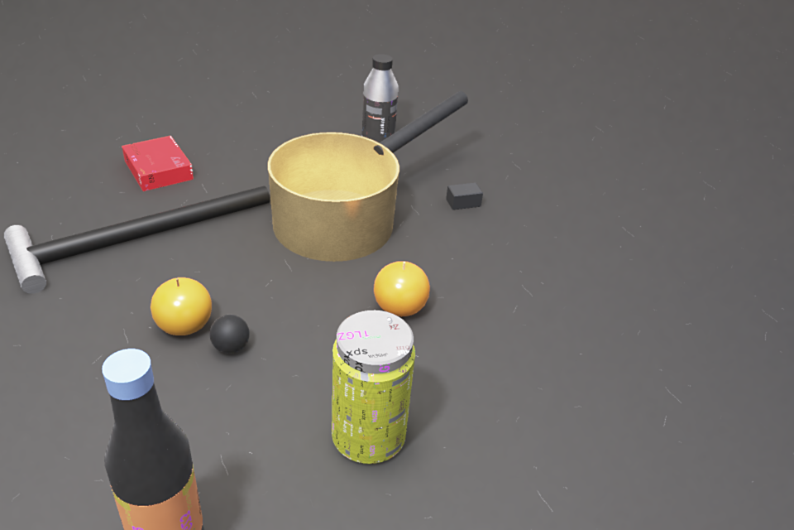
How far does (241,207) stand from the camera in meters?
1.007

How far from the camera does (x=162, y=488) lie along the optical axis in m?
0.526

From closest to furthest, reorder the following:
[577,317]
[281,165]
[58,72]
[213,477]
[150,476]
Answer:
[150,476], [213,477], [577,317], [281,165], [58,72]

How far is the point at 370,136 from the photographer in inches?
45.63

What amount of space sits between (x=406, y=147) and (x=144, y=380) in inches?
30.58

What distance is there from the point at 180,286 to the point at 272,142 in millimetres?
435

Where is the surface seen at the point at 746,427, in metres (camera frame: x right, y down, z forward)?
(0.371, 0.172, 0.776)

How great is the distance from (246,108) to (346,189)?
30.8cm

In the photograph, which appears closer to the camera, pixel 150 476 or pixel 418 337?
pixel 150 476

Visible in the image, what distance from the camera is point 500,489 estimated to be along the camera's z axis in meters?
0.697

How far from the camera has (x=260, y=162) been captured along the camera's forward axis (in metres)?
1.123

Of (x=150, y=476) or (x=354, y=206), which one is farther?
(x=354, y=206)

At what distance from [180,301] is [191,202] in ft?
0.907

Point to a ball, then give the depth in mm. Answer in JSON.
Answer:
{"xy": [229, 334], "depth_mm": 783}

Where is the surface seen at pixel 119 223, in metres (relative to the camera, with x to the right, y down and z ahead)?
(-0.357, -0.054, 0.943)

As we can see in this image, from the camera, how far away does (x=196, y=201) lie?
40.60 inches

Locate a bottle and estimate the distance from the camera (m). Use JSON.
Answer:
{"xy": [380, 100], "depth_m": 1.117}

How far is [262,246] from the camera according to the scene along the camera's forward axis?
0.962 meters

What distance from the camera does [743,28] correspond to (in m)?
1.725
